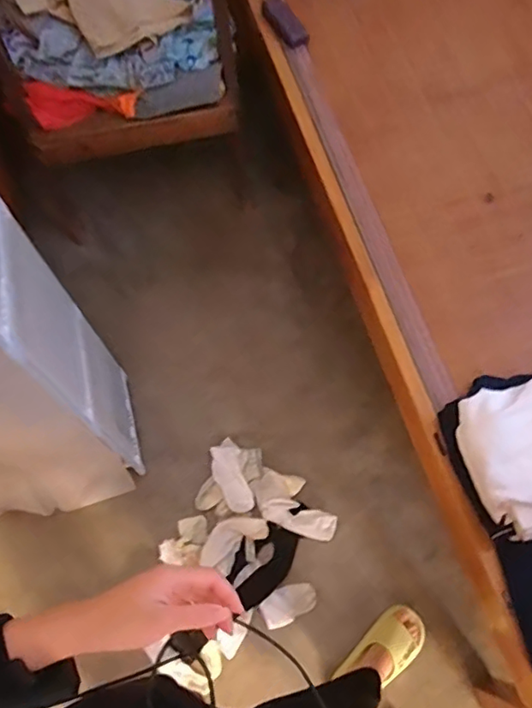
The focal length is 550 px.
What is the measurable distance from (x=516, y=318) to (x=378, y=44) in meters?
0.769

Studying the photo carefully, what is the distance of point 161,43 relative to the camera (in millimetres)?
1350

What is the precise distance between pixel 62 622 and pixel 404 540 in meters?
0.975

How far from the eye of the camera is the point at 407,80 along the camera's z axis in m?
1.325

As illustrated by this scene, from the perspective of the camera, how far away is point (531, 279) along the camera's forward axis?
3.455 feet

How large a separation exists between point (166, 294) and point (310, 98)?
1.973 ft

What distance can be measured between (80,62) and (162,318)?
1.898 feet

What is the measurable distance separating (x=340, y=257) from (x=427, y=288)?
49.1 centimetres

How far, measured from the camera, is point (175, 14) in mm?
1349

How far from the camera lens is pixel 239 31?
1.532m

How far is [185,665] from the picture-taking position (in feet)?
3.640

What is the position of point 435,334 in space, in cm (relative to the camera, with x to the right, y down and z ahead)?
(32.4, -3.2, 103.2)

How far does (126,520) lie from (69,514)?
129mm

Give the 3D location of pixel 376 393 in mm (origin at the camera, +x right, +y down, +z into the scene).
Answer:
(280, 106, 1356)

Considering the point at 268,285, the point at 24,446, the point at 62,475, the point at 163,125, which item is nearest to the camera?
the point at 24,446

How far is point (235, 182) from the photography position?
163.2cm

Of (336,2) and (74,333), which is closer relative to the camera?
(74,333)

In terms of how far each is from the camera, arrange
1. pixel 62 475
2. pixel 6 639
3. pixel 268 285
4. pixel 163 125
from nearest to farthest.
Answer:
pixel 6 639 → pixel 62 475 → pixel 163 125 → pixel 268 285

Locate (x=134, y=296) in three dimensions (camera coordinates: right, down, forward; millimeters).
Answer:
(-344, -138, 1548)

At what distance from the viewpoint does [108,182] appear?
1609mm

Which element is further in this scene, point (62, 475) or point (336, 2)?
point (336, 2)

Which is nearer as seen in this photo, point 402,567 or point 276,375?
point 402,567

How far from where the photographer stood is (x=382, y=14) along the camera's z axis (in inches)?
55.99
